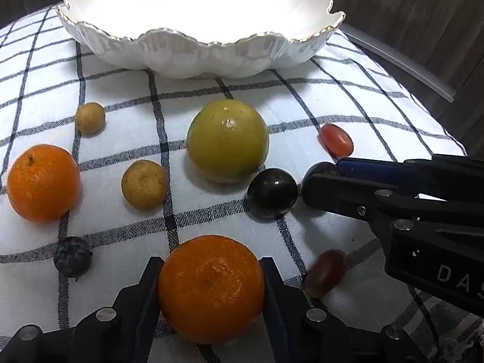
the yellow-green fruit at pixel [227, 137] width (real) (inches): 1.8
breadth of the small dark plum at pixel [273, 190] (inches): 1.2
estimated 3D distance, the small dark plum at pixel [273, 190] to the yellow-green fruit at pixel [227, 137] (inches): 1.5
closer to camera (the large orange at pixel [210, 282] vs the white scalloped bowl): large orange
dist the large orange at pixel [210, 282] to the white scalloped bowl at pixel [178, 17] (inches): 12.6
